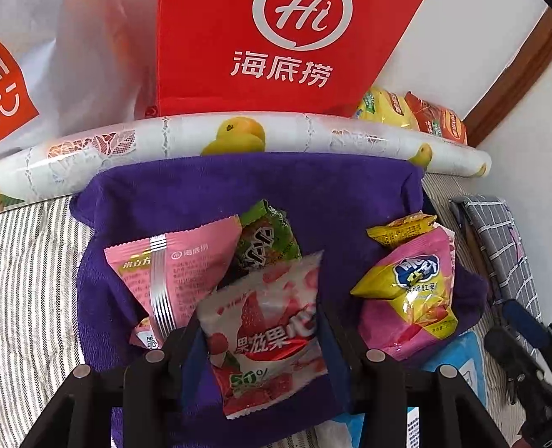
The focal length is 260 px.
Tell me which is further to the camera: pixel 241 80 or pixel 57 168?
pixel 241 80

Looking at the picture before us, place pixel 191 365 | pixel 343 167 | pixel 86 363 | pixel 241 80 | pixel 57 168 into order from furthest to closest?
pixel 343 167
pixel 241 80
pixel 57 168
pixel 86 363
pixel 191 365

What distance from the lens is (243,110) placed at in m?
0.240

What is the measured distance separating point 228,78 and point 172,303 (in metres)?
0.195

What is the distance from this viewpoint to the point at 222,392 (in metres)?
0.095

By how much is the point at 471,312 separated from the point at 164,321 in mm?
285

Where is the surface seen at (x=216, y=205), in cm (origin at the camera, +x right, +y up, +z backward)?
(-4.9, 1.5, -20.9)

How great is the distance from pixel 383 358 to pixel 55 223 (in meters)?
0.255

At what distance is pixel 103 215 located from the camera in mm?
146

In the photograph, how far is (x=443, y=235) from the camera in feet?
0.637

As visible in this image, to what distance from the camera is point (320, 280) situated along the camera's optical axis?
20.6 centimetres

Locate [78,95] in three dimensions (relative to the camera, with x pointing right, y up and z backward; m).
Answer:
(-0.155, 0.107, -0.139)

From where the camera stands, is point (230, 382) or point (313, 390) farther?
point (313, 390)

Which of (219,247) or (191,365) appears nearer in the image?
(191,365)

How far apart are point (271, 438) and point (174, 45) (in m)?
0.285

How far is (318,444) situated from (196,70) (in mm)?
318

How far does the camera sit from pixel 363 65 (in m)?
0.217

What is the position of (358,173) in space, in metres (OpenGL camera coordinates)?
(0.089, 0.055, -0.263)

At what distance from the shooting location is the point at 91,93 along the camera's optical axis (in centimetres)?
15.0

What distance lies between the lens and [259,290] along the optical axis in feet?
0.347

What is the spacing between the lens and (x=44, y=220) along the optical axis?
0.539 ft

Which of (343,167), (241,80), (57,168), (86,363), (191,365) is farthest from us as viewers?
(343,167)

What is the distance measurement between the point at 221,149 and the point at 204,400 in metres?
0.188
